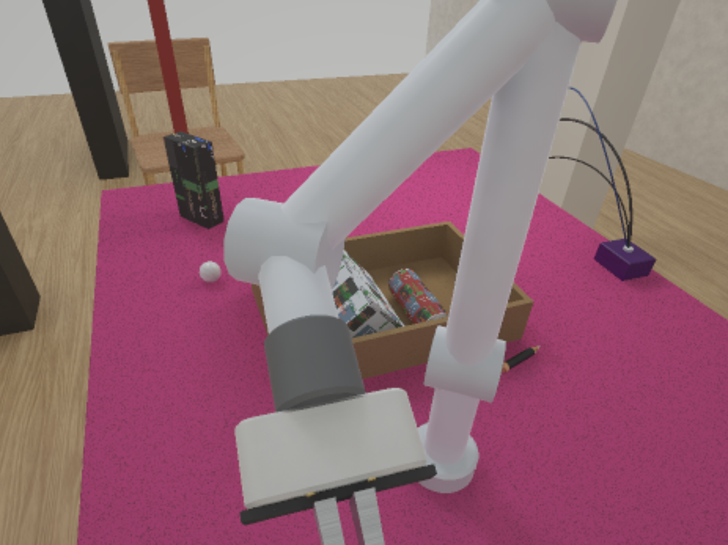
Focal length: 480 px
The depth of the box at x=194, y=178 is 37.7 inches.
In the real scene, the box at x=194, y=178 and the spot at pixel x=357, y=252 are separated by 14.3 inches, point to point.
Of the spot at pixel x=573, y=310 and the spot at pixel x=588, y=60, the camera is closer to the spot at pixel x=573, y=310.
